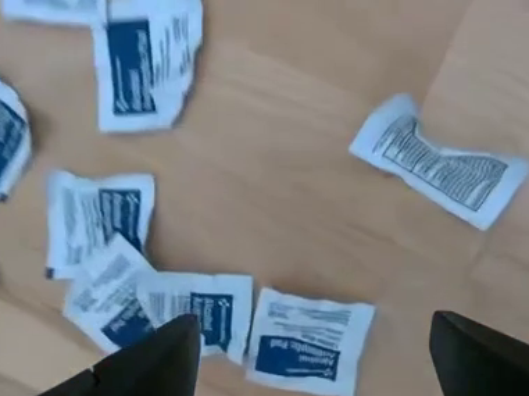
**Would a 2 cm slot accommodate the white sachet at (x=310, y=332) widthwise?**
No.

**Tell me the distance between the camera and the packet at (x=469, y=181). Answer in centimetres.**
About 17.1 cm.

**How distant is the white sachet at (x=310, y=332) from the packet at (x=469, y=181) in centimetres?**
About 8.8 cm.

